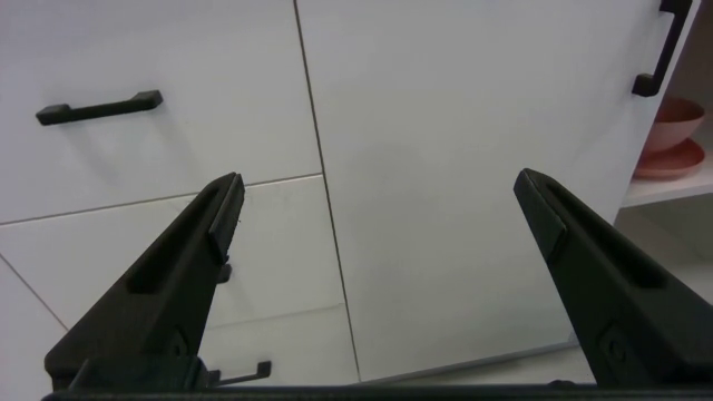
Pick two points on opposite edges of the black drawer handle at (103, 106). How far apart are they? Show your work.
Physical span ≈ 10.4 cm
Edges: (37, 117), (161, 98)
Span in the image = √((161 − 37)² + (117 − 98)²) = 125 px
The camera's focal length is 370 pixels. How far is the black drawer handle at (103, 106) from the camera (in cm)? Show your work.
Depth = focal length × physical span / span in the image = 370 × 10.4 / 125 = 30.8 cm
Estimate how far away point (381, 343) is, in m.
0.595
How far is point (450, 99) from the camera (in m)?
0.380
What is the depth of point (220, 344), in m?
0.543
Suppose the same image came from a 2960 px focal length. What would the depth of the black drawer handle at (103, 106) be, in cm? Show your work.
Depth = focal length × physical span / span in the image = 2960 × 10.4 / 125 = 246.3 cm
